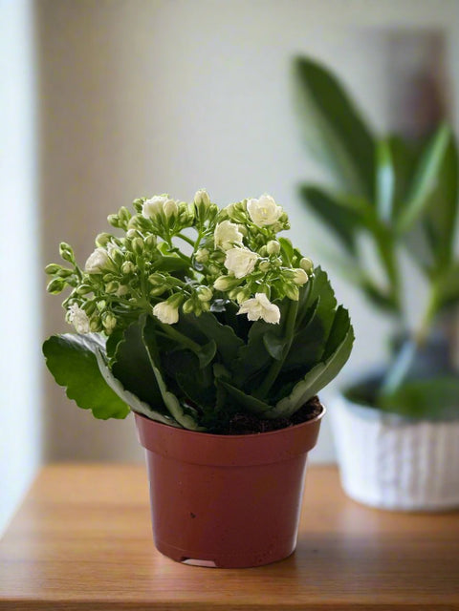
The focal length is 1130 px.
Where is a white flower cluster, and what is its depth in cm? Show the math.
Location: (177, 271)
Edges: (49, 284), (295, 250)
Size in the image = √((295 - 49)² + (284 - 250)²) = 248 px
True size ≈ 15.2 cm
Distance from the camera = focal length × true size / size in the image = 1130 × 15.2 / 248 = 69.3 cm
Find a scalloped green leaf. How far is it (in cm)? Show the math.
Location: (161, 382)
Edges: (145, 321), (189, 430)
Size in the image = √((189 - 145)² + (430 - 321)²) = 118 px
True size ≈ 7.3 cm
Distance from the camera = focal length × true size / size in the image = 1130 × 7.3 / 118 = 69.9 cm
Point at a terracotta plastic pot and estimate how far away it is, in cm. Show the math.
Location: (227, 492)
Edges: (150, 492), (301, 492)
Size in the image = 301 - 150 = 151 px
True size ≈ 9.8 cm
Distance from the camera = focal length × true size / size in the image = 1130 × 9.8 / 151 = 73.3 cm
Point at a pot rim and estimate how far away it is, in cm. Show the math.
Location: (233, 437)
Edges: (136, 416), (321, 418)
Size in the image = √((321 - 136)² + (418 - 416)²) = 185 px
True size ≈ 11.7 cm
Distance from the camera = focal length × true size / size in the image = 1130 × 11.7 / 185 = 71.5 cm
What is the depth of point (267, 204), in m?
0.686
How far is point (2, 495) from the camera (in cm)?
106.9
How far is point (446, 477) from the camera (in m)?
0.952
